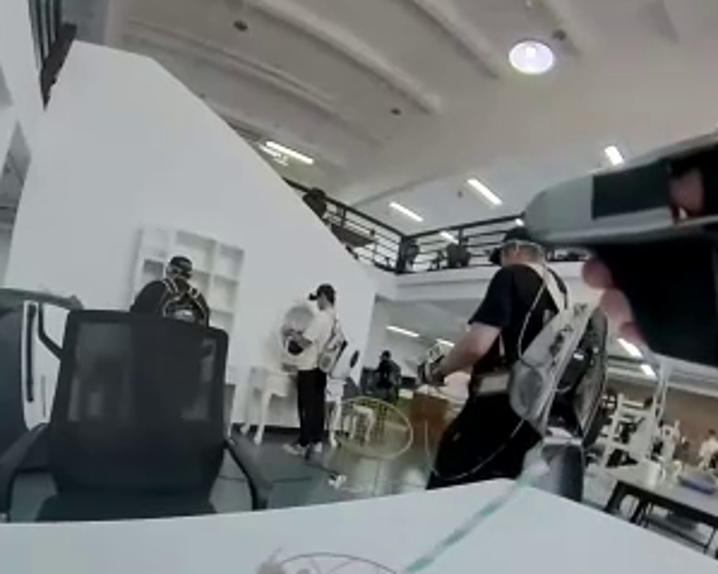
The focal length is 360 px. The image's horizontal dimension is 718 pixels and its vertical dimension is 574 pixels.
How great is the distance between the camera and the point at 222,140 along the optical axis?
386.6 centimetres

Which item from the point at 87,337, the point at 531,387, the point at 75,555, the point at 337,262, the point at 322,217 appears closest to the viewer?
the point at 75,555

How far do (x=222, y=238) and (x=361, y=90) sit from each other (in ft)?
17.344

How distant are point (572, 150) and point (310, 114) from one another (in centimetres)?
516.5

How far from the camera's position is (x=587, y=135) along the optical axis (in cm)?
591.3

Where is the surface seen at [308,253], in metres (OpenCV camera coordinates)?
(-0.593, -0.414, 4.489)

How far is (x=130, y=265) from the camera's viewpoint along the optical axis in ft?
10.238

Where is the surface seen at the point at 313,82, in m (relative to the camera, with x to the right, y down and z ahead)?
(-0.777, -4.094, 7.324)

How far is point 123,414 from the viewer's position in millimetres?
814

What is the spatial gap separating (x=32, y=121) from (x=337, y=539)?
12.844 feet

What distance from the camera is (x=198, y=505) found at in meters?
0.819

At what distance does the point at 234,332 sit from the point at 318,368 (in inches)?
38.57

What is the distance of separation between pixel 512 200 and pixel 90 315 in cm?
980.7

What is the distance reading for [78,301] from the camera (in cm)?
215.0

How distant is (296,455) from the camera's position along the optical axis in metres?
3.367

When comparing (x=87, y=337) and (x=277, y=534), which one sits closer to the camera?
(x=277, y=534)

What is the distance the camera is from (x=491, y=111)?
281.12 inches

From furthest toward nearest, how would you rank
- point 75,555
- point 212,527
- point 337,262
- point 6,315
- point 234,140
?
point 337,262 > point 234,140 > point 6,315 > point 212,527 > point 75,555

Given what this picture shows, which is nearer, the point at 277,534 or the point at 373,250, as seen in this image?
the point at 277,534

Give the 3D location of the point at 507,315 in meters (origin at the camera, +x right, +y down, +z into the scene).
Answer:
(0.536, 0.083, 1.318)

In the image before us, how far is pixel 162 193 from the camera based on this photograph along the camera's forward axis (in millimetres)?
3396

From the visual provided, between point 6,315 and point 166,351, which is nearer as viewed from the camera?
point 166,351

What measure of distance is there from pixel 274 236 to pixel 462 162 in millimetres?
5051
